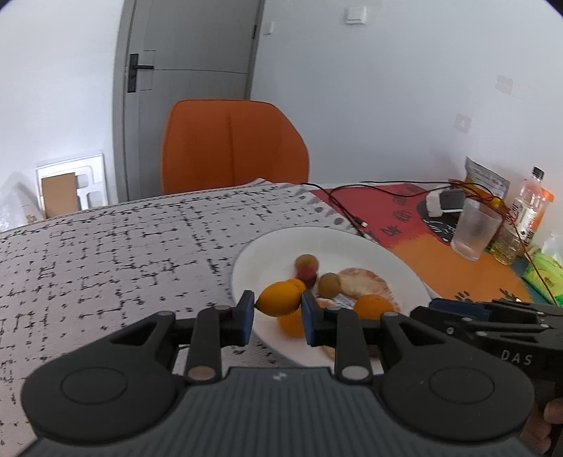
how far away is the spot at [241, 51] from the camera in this shot
126.9 cm from the camera.
How far into the scene is the spot at [124, 101], counting from the camera?
108.0 cm, roughly.
Could you estimate how far the spot at [169, 323] is from the camera?
About 8.5 cm.
Which is nearest the camera out of the spot at [397, 161] and the spot at [228, 65]?
The spot at [397, 161] is closer to the camera.
Please verify whether the lens is less than 200 cm from the spot at [189, 84]. Yes or no?
yes
In this picture, how far from the camera is the spot at [133, 101]?
Close to 111.0 cm.
